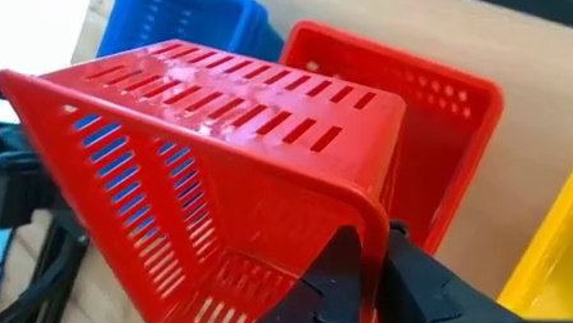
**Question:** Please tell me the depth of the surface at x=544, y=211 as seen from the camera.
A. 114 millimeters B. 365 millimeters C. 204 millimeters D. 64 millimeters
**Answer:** C

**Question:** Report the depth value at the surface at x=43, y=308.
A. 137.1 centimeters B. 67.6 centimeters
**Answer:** B

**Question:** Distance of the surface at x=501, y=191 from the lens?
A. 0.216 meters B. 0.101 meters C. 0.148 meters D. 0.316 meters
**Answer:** A

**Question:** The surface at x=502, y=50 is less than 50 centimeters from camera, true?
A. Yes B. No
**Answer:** A

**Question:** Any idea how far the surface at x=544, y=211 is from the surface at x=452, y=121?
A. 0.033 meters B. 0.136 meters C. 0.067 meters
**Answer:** C

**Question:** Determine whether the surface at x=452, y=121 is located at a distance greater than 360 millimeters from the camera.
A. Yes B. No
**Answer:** B

